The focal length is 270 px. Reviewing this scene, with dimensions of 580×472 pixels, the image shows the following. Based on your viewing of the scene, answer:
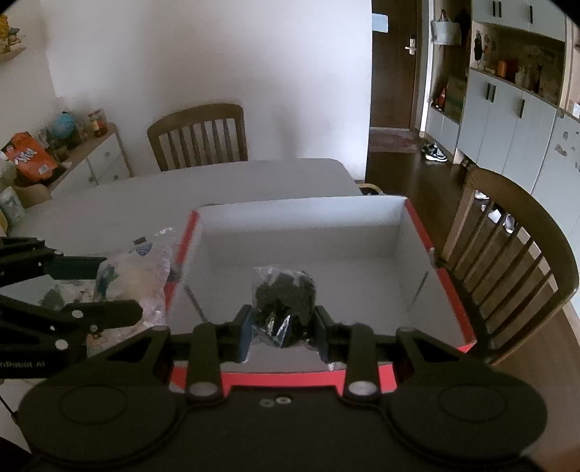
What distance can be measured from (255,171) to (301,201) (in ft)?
1.055

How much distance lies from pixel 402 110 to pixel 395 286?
300.0 centimetres

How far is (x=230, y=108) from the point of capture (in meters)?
1.069

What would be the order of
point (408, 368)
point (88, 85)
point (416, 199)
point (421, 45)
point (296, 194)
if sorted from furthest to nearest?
point (421, 45) > point (416, 199) > point (88, 85) > point (296, 194) > point (408, 368)

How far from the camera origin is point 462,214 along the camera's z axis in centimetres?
66.4

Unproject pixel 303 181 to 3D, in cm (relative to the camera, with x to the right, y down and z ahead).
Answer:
(4.1, -14.3, 56.9)

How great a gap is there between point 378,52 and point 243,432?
307.9 centimetres

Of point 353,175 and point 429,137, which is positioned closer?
point 353,175

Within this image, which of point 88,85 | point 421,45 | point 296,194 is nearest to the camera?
point 296,194

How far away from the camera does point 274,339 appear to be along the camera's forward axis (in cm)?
13.3

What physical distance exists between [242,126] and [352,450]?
1.253 metres

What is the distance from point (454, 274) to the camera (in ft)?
2.430

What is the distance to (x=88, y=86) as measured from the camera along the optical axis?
0.907m

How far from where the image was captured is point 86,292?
0.319 meters

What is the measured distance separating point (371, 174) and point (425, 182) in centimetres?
46.6

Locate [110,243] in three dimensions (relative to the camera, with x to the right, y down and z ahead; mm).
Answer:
(-359, -9, 471)

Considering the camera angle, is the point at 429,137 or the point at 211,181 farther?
the point at 429,137

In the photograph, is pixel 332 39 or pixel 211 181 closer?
pixel 211 181

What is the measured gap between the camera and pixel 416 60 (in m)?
2.123

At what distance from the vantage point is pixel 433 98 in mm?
2229

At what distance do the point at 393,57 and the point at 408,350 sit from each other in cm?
310.5

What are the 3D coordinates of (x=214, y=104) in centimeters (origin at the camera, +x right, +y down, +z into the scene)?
(-31.6, -64.2, 105.7)

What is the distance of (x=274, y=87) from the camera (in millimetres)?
1072
